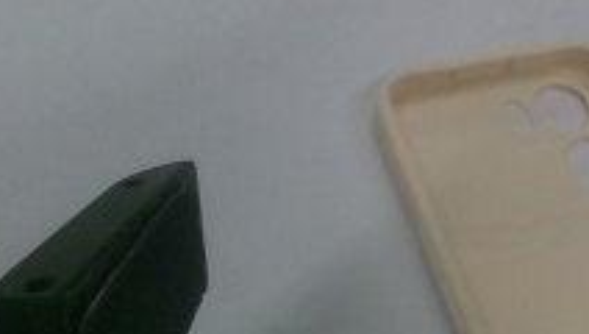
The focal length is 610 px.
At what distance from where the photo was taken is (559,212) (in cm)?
16.1

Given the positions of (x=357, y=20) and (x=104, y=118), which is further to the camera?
(x=357, y=20)

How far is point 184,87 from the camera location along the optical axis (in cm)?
18.2

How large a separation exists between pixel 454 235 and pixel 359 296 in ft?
0.101

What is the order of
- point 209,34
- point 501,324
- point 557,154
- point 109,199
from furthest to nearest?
point 209,34 → point 557,154 → point 501,324 → point 109,199

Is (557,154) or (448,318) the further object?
(557,154)

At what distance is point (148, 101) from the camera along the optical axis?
17.9 cm

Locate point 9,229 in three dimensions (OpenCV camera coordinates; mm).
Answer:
(-68, 15, 158)

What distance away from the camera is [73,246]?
2.94 inches

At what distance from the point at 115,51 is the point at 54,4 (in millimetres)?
28

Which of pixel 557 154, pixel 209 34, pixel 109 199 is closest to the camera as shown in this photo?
pixel 109 199

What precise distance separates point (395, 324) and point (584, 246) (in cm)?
5.8

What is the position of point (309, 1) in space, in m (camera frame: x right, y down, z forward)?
(0.006, -0.055, 0.203)

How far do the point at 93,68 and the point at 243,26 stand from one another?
0.046m

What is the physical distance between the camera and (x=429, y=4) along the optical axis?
0.668 ft

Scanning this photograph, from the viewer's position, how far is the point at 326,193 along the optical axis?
164mm

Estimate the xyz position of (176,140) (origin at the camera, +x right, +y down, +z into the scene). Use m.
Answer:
(-0.031, -0.007, 0.172)

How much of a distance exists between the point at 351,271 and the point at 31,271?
0.308 feet

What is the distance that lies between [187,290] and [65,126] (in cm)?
9.8

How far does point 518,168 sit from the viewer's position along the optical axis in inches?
6.62

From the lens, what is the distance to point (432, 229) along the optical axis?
155 millimetres

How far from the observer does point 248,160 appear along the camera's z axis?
17.0 cm
